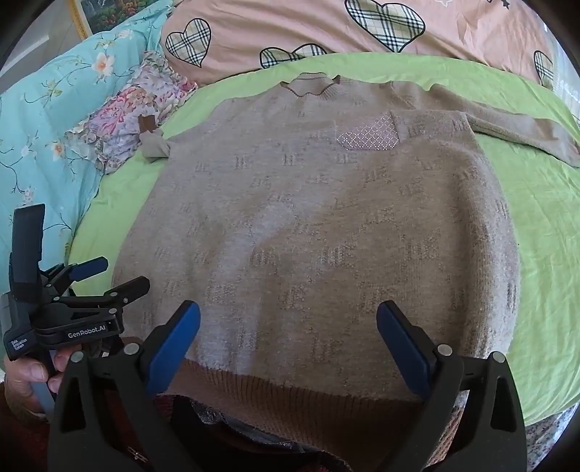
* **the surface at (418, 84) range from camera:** 11.7 in
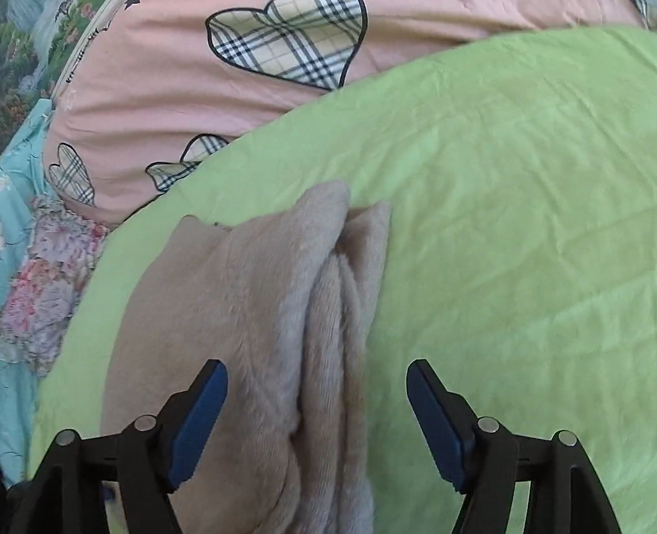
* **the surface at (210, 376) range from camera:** 3.7 in
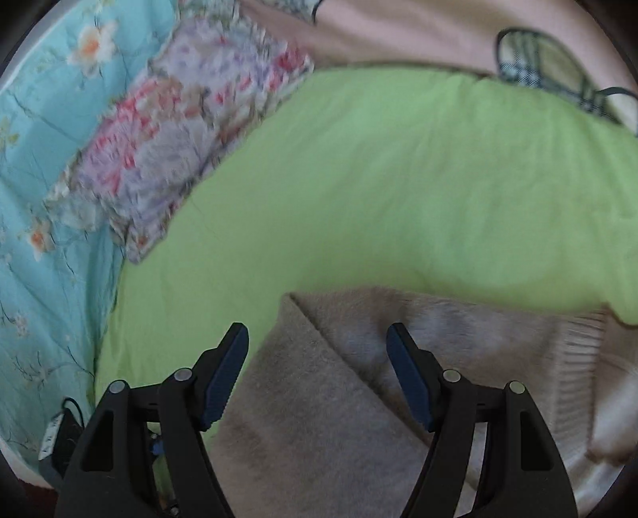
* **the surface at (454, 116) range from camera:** 5.1 in
